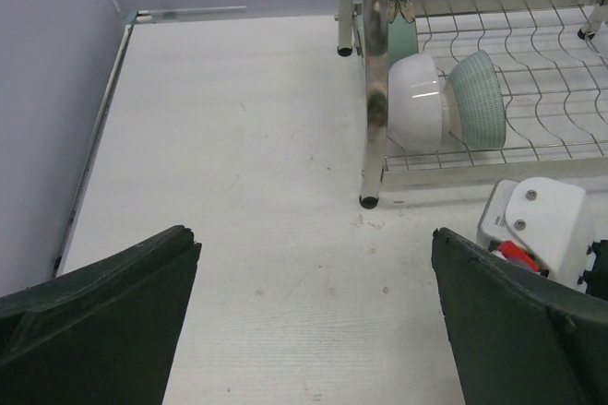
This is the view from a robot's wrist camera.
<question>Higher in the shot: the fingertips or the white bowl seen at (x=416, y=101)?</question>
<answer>the white bowl seen at (x=416, y=101)</answer>
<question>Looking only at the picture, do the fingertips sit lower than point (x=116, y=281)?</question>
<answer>no</answer>
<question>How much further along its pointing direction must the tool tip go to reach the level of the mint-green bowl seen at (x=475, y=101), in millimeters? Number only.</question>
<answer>247</answer>
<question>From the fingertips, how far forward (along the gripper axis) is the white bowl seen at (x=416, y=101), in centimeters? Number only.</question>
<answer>24.0</answer>
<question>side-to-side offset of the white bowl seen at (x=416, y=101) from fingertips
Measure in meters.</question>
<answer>0.094 to the right</answer>
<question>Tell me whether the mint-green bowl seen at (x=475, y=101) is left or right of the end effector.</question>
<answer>right</answer>
